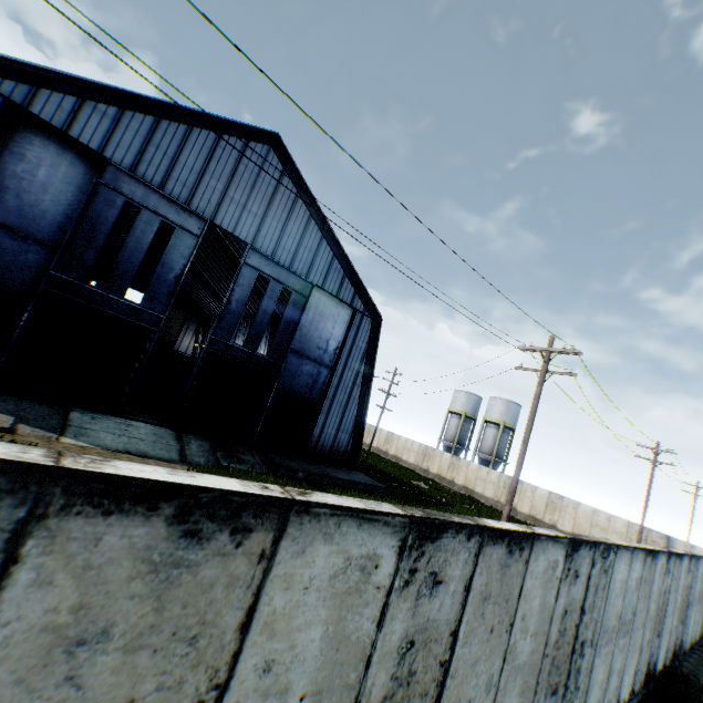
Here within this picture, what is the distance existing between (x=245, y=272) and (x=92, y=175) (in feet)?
25.1

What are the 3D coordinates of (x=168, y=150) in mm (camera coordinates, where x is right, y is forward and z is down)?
(-8776, 17042, -9679)

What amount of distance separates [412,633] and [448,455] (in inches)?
1652

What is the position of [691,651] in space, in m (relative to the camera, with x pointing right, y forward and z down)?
(13.77, 14.32, 12.16)

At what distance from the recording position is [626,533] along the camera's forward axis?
93.0 feet

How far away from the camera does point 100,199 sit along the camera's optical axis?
610 inches

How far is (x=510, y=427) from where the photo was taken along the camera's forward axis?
149ft

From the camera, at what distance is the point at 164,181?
55.9ft

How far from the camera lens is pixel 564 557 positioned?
5050 millimetres

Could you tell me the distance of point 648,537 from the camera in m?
27.3

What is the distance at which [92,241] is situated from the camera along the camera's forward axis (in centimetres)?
1544

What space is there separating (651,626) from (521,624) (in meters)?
8.06

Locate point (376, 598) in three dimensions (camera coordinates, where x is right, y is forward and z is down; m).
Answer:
(0.20, 2.77, 1.93)

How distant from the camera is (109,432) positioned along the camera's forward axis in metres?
14.6

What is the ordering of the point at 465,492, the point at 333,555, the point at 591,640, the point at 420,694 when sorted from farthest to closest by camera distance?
the point at 465,492 → the point at 591,640 → the point at 420,694 → the point at 333,555

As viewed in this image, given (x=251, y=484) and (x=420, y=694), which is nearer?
(x=251, y=484)

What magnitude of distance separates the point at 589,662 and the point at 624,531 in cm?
2995

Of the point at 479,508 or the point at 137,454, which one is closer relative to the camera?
the point at 137,454

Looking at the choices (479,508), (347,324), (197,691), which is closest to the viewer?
(197,691)

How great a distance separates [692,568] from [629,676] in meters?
7.10

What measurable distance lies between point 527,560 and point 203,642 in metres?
3.93

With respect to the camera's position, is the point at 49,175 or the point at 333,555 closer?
the point at 333,555

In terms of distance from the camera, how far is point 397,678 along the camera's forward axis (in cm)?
300
